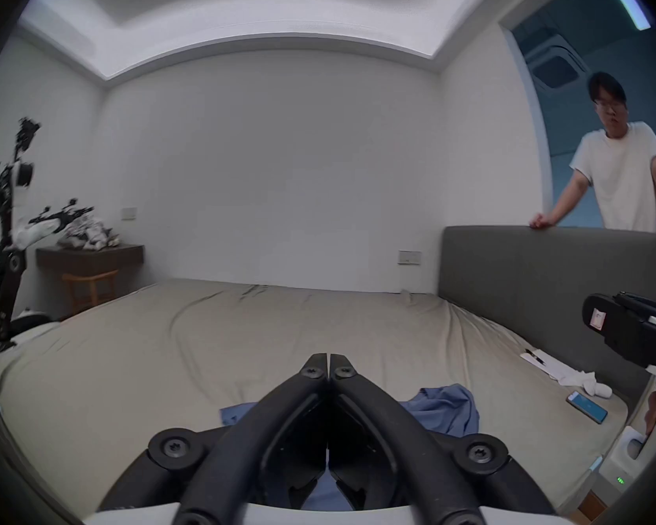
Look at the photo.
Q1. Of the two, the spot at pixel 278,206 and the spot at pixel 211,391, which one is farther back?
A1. the spot at pixel 278,206

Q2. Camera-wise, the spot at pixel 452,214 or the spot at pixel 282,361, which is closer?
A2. the spot at pixel 282,361

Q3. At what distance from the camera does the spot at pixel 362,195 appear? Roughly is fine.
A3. 1.4 metres

